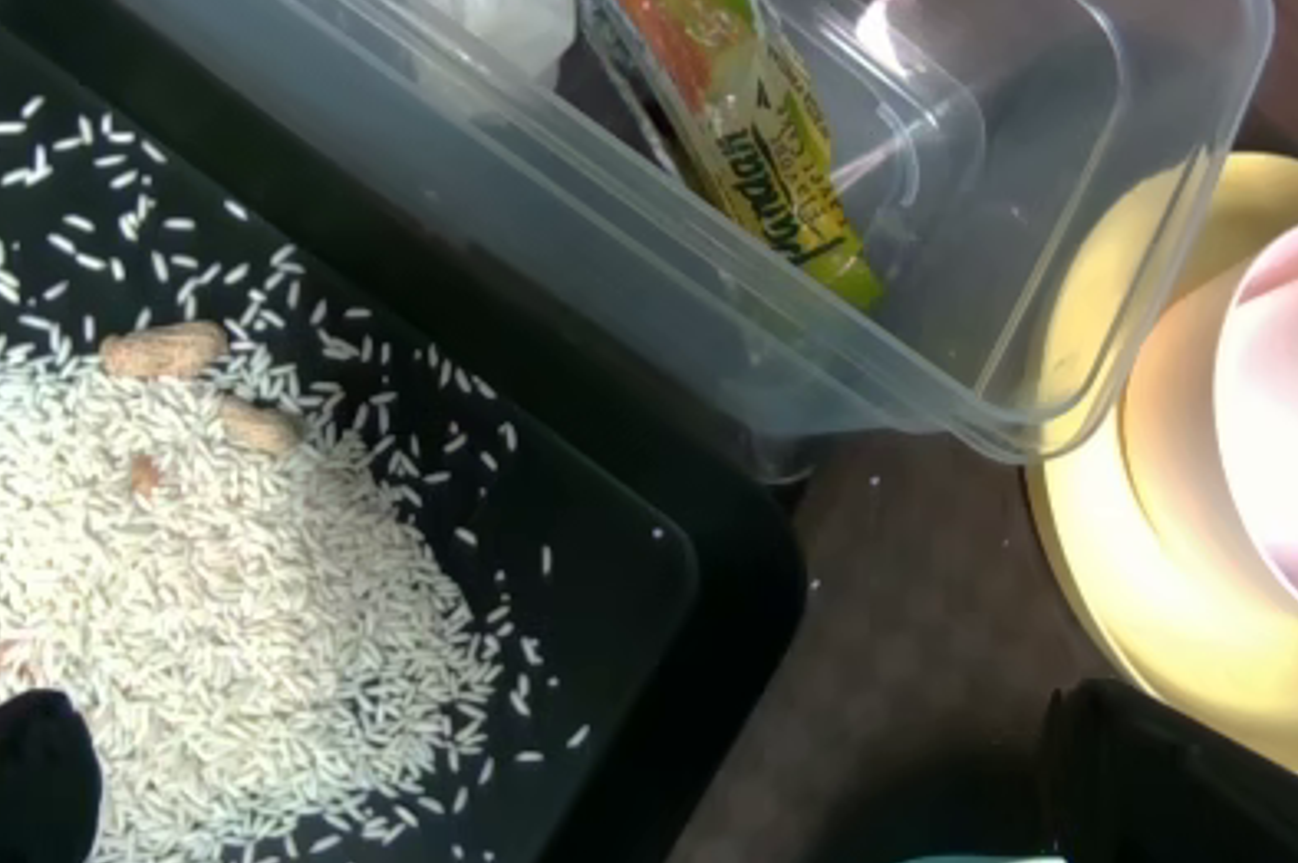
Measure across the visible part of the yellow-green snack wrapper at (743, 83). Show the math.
Actual span ≈ 4.4 cm
Endpoints: (649, 130), (796, 57)
Span in the image = √((796 - 649)² + (130 - 57)²) = 164 px
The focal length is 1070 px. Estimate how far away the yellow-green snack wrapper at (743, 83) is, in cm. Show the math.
Depth = focal length · actual span / span in the image = 1070 · 4.4 / 164 = 28.7 cm
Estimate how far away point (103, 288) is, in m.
0.248
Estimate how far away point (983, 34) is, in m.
0.284
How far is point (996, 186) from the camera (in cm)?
28.8
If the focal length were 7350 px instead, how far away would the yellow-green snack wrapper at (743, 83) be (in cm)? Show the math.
Depth = focal length · actual span / span in the image = 7350 · 4.4 / 164 = 197.2 cm
